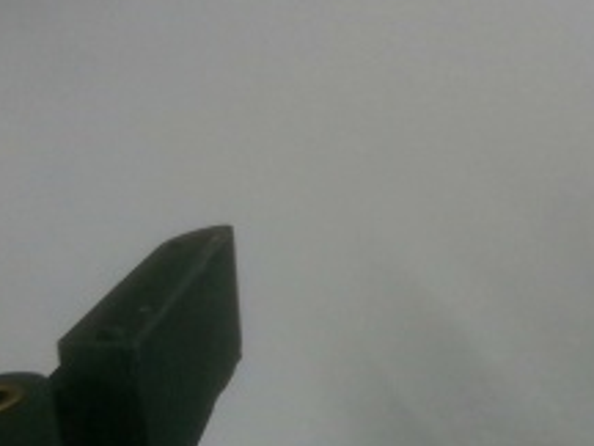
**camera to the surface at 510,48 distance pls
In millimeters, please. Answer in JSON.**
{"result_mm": 256}

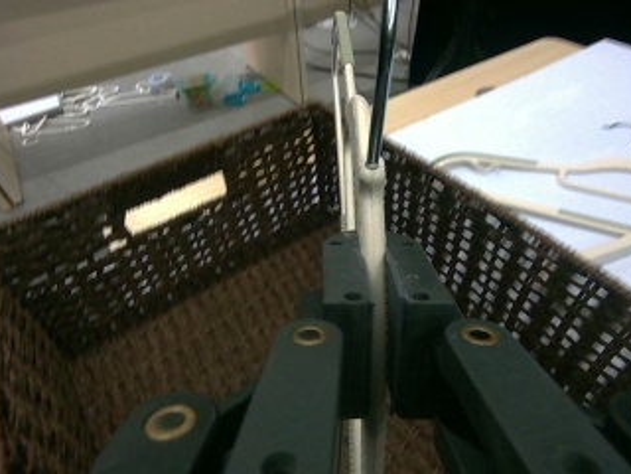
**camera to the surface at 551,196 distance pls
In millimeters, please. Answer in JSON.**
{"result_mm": 422}

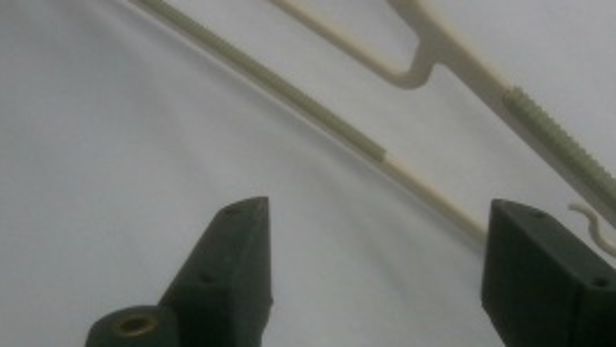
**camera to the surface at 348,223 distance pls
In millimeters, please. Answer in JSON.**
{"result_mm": 214}

